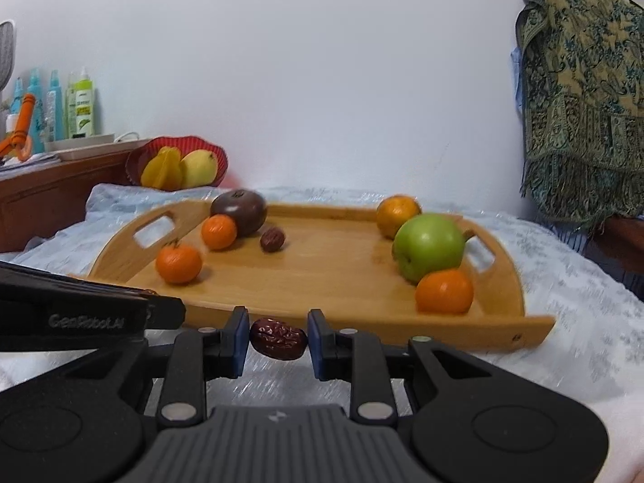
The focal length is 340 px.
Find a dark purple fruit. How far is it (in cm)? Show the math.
Pixel: (243, 205)
Endpoints: (222, 193), (261, 225)
Size in the image = √((261 - 222)² + (225 - 193)²) = 50 px
Physical size ≈ 5.7 cm
Distance = focal length · physical size / size in the image = 340 · 5.7 / 50 = 38.8 cm
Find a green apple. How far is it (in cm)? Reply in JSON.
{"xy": [429, 242], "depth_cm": 23.7}
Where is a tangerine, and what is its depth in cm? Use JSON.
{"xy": [444, 291], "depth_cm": 19.8}
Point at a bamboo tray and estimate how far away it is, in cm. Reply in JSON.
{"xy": [333, 264], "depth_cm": 30.6}
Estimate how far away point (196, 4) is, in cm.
68.7
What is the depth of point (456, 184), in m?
0.704
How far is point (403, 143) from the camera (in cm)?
70.4
